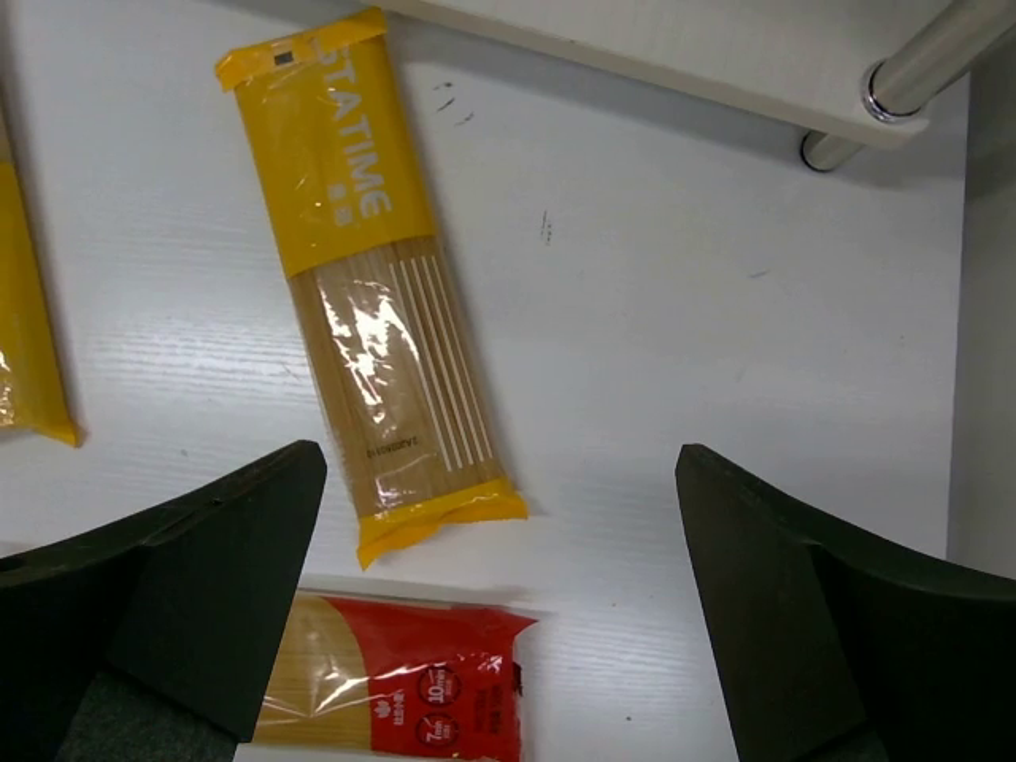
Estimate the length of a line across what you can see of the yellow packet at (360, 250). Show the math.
Physical size ≈ 26.4 cm
Opposite edges: (297, 34), (441, 526)
Size in pixels = √((441 − 297)² + (526 − 34)²) = 513 px
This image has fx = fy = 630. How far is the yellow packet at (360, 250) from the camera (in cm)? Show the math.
Depth = focal length × physical size / size in pixels = 630 × 26.4 / 513 = 32.4 cm
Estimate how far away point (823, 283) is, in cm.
34.5
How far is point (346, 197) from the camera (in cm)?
31.5
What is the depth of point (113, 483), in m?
0.33
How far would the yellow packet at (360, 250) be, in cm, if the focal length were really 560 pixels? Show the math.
Depth = focal length × physical size / size in pixels = 560 × 26.4 / 513 = 28.8 cm
